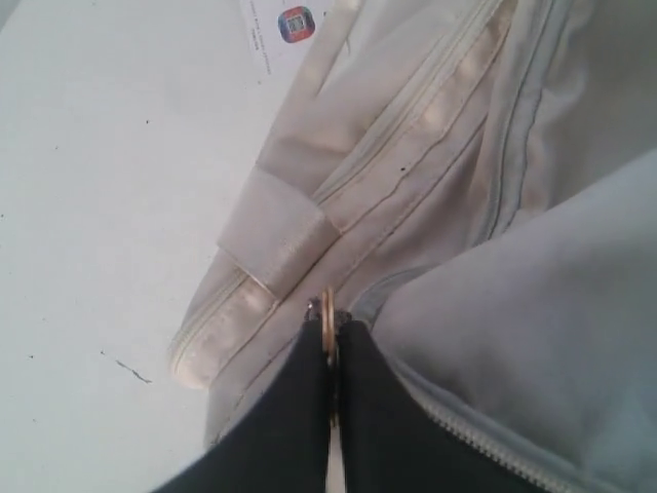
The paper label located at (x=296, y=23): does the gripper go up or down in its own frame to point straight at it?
up
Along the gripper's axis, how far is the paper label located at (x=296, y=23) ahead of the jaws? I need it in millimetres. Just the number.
284
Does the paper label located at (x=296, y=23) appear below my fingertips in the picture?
nope
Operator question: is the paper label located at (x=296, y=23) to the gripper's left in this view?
yep
